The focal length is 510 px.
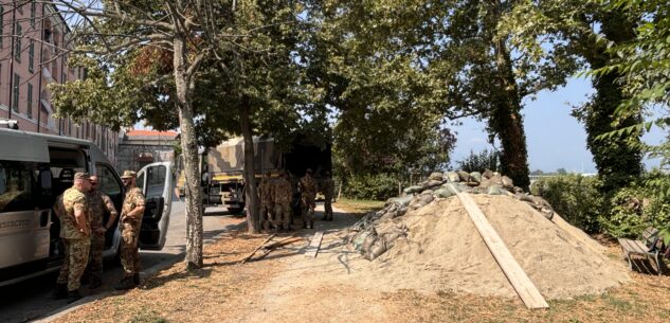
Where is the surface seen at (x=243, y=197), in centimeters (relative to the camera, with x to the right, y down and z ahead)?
(-335, 132, 1886)

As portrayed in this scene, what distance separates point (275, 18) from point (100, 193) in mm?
6076

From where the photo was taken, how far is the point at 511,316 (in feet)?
19.4

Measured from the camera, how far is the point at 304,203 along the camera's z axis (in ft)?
49.5

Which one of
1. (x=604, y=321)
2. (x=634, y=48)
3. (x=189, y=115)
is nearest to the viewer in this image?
(x=634, y=48)

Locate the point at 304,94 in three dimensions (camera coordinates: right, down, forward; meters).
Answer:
(-0.70, -1.52, 11.70)

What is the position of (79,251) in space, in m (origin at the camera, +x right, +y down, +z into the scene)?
(-3.38, 1.19, 6.80)

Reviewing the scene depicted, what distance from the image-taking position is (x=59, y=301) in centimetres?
691

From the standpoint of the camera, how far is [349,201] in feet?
96.9

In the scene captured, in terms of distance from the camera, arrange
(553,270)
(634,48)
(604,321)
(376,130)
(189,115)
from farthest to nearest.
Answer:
1. (376,130)
2. (189,115)
3. (553,270)
4. (604,321)
5. (634,48)

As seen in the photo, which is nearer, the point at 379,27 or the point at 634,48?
the point at 634,48

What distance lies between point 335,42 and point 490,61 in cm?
462

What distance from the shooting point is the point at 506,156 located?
1519cm

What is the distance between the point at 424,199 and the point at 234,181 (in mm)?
10269

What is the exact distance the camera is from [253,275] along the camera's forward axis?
27.2ft

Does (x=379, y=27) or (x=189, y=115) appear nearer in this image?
(x=189, y=115)

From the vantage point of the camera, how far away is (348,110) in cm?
1408

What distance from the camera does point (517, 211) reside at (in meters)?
9.15

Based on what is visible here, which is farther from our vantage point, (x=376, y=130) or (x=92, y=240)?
(x=376, y=130)

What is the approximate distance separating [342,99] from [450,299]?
297 inches

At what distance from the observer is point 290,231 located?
45.9 ft

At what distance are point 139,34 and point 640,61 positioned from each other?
33.5 feet

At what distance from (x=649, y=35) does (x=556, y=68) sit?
9837mm
